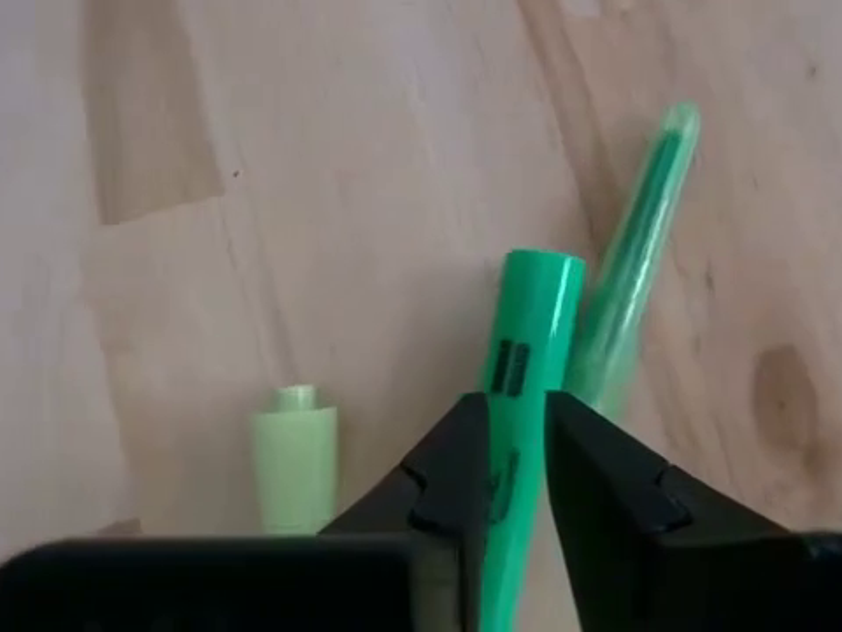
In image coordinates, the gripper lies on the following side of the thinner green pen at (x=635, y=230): left.
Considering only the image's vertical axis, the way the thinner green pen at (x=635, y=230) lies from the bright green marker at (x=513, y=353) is up.
